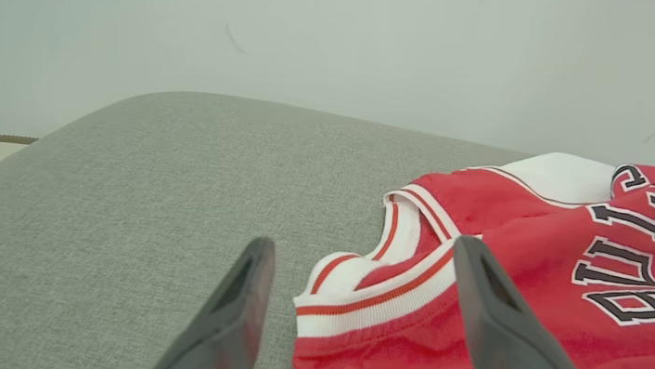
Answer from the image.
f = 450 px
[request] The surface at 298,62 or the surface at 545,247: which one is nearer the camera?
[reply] the surface at 545,247
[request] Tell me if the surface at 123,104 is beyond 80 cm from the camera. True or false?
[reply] false
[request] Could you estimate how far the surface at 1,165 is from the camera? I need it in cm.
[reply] 33.3 cm
